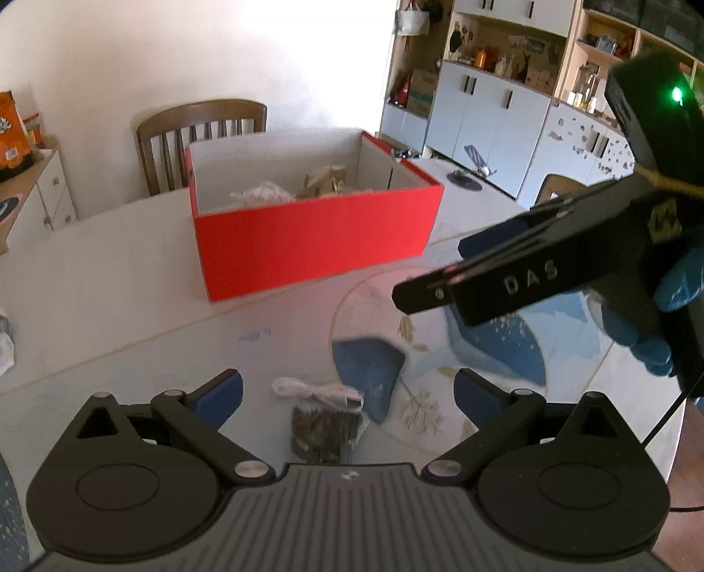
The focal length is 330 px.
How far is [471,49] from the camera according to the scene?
2.05 m

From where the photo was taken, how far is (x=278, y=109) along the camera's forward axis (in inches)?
43.11

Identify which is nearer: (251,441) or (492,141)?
(251,441)

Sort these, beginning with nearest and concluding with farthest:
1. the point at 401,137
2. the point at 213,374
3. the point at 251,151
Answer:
the point at 213,374
the point at 251,151
the point at 401,137

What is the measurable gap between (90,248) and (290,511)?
1.701 ft

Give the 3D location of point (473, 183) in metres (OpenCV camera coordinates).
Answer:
(0.290, -0.253, 0.692)

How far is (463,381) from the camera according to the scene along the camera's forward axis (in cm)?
12.6

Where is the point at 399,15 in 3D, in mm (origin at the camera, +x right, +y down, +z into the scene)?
(430, -2327, 1995)

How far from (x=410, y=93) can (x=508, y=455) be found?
3.13 metres

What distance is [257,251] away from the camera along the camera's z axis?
0.33 metres

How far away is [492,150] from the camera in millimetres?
2164

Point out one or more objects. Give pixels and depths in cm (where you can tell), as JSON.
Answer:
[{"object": "red box", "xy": [317, 237], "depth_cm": 34.8}, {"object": "dark packet", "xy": [325, 431], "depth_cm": 24.2}, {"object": "coiled white cable", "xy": [317, 394]}]

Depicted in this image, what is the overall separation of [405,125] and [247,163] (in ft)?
9.20

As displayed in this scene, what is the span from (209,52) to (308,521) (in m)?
1.22

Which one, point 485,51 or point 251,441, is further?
point 485,51

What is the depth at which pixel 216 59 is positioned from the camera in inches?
32.94

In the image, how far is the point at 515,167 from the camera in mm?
2063

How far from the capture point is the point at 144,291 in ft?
1.13
